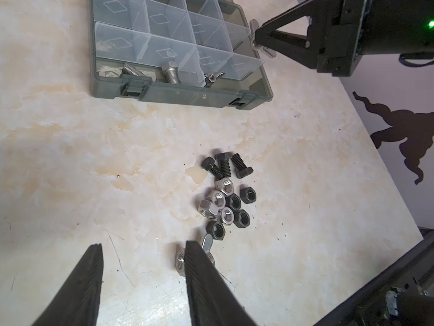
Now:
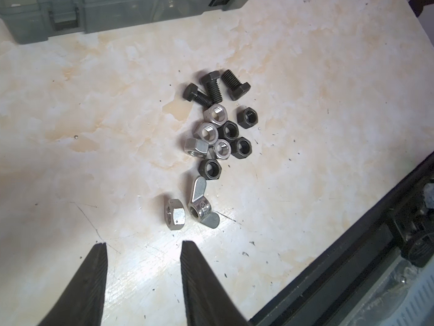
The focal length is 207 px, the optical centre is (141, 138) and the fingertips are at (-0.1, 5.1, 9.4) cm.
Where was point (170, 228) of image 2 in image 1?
[179, 274]
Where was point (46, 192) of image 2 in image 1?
[87, 215]
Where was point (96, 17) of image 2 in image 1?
[151, 93]
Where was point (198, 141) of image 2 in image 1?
[212, 203]
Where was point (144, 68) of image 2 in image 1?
[176, 136]
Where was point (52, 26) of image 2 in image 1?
[121, 92]
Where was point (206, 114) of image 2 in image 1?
[217, 184]
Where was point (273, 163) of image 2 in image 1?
[265, 239]
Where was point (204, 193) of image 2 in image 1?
[210, 250]
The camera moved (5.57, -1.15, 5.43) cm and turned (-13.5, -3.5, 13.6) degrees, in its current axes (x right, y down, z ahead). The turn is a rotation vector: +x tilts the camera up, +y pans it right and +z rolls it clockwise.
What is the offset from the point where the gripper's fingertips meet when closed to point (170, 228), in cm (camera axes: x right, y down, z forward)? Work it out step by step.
Match in image 1: (179, 274)
Lens distortion: small
Corrected for the turn = (179, 274) rotated by (13.5, 3.5, -13.6) degrees = (210, 202)
Disparity in x = 210 - 170 = 40 px
Pixels from centre = 210 - 141 = 69 px
Depth = (focal length × move right - pixels from centre × move ahead) / disparity = (207 × 5.57 - 69 × 5.43) / 40 = (1152.99 - 374.67) / 40 = 778.32 / 40 = 19.5 cm
Right of the camera ≈ 2.7 cm
Down from the camera ≈ 7.9 cm
From the fingertips = (right, down, depth) - fingertips = (2.7, 7.9, 19.5) - (-0.1, 5.1, 9.4) = (2.8, 2.8, 10.1) cm
Between the fingers? no
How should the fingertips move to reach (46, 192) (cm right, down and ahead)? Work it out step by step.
Match in image 1: (87, 215)
Lens distortion: small
Corrected for the turn = (87, 215) rotated by (13.5, 3.5, -13.6) degrees = (116, 171)
Disparity in x = 116 - 46 = 70 px
Pixels from centre = 116 - 141 = -25 px
Depth = (focal length × move right - pixels from centre × move ahead) / disparity = (207 × 5.57 - (-25) × 5.43) / 70 = (1152.99 - (-135.75)) / 70 = 1288.74 / 70 = 18.4 cm
Right of the camera ≈ -8.5 cm
Down from the camera ≈ 4.5 cm
From the fingertips = (right, down, depth) - fingertips = (-8.5, 4.5, 18.4) - (-0.1, 5.1, 9.4) = (-8.4, -0.6, 9.0) cm
Between the fingers? no
